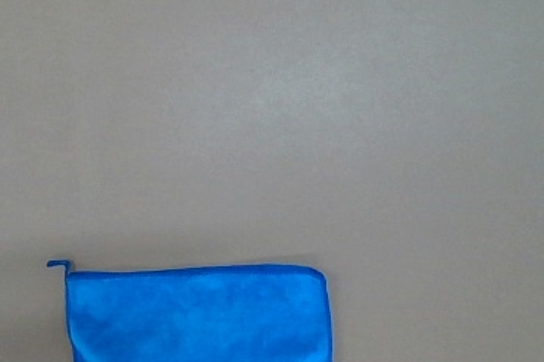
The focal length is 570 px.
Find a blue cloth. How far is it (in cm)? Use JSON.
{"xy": [206, 331], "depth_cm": 64.7}
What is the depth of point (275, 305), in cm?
63.8
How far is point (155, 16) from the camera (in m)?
0.60
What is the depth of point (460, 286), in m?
0.62
